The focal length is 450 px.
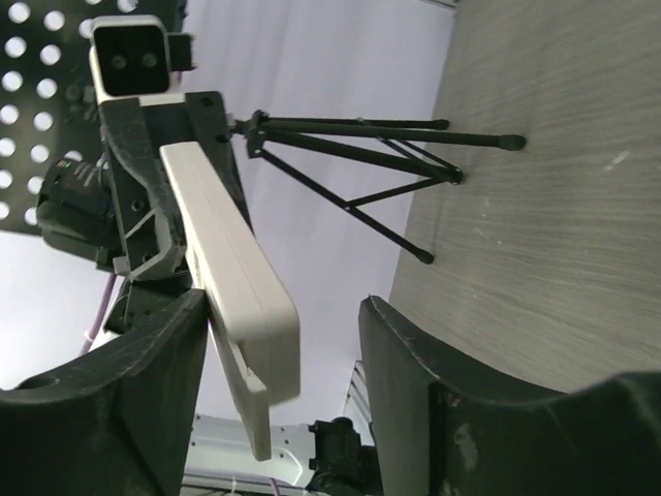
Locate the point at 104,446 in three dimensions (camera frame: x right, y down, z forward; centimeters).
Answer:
(-3.4, 3.0, 6.4)

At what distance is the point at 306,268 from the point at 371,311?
74.5cm

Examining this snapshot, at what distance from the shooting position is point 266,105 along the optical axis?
816 mm

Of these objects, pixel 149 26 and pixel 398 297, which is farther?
pixel 398 297

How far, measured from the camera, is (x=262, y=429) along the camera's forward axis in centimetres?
11.5

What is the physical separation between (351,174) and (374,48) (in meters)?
0.237

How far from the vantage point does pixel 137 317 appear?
344 mm

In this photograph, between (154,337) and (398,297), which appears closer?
(154,337)

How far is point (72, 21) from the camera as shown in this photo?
1.782ft

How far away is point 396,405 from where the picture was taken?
0.323 ft

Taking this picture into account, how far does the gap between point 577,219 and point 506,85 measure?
0.804ft

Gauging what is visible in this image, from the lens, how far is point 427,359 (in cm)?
8.9

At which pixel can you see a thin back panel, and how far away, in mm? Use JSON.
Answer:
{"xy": [254, 409], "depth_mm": 111}

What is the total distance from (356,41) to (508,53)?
1.068 ft

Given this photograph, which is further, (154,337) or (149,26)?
(149,26)

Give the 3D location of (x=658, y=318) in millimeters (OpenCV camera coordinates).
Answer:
(230, 50, 333)

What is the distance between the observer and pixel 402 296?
30.56 inches

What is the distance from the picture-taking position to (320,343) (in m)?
0.910
